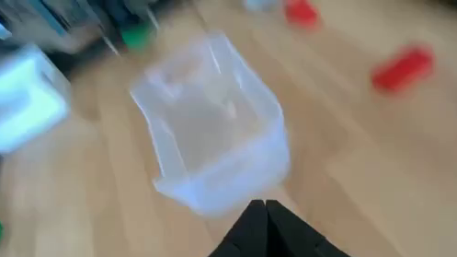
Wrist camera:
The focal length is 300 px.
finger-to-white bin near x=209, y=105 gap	325 mm
